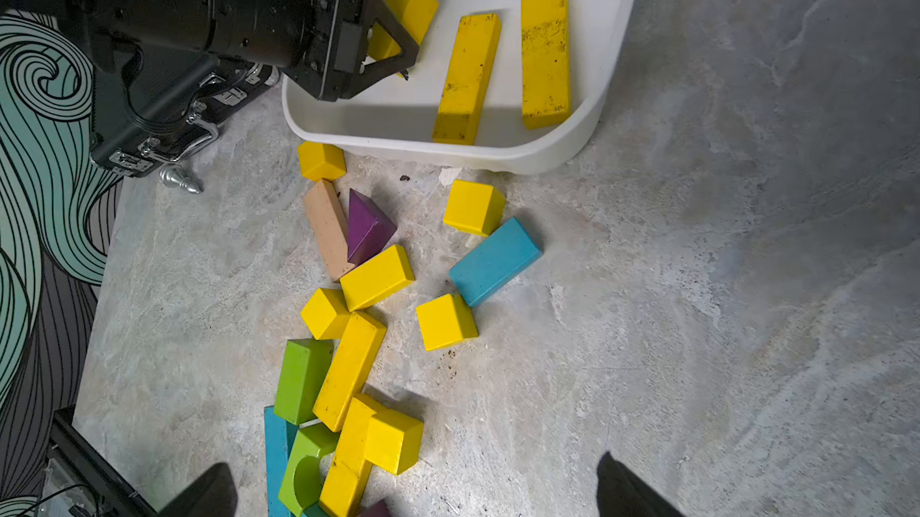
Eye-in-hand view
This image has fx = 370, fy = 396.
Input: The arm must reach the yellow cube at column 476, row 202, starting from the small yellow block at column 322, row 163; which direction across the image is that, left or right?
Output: Right.
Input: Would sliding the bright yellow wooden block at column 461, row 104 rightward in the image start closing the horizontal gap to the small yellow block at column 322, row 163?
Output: No.
